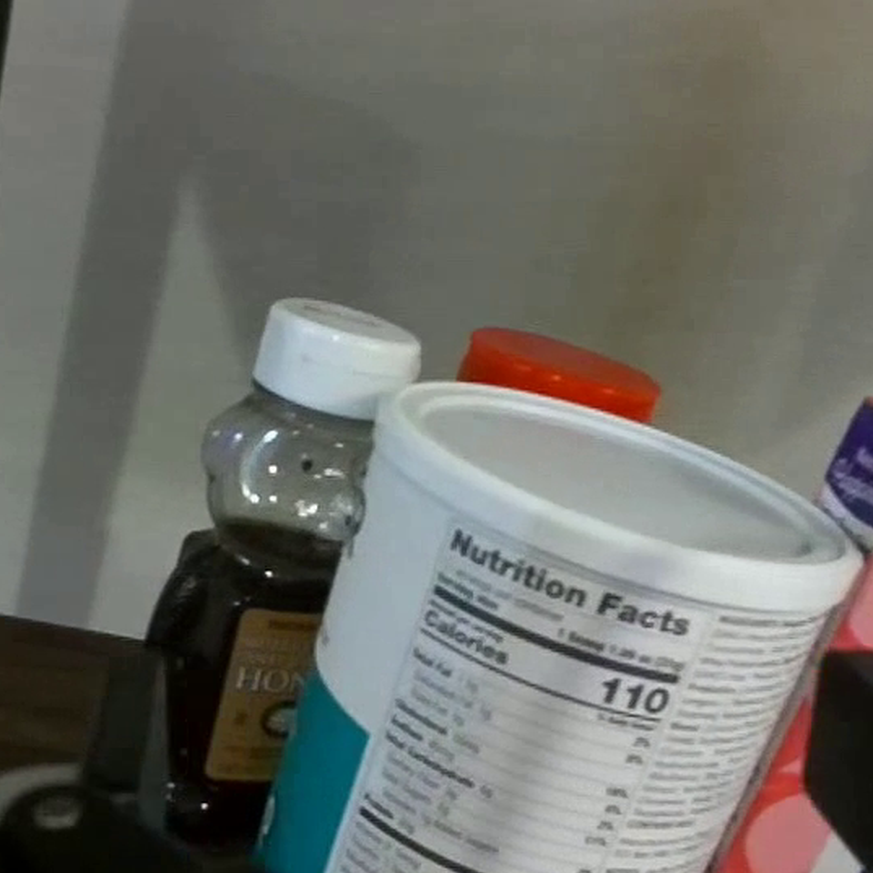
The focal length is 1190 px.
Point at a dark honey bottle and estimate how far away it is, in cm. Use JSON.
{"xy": [257, 642], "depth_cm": 30.4}
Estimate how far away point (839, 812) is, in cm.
15.3
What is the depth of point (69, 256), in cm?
48.5
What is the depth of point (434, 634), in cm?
22.9
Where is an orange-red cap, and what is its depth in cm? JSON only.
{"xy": [558, 369], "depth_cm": 31.2}
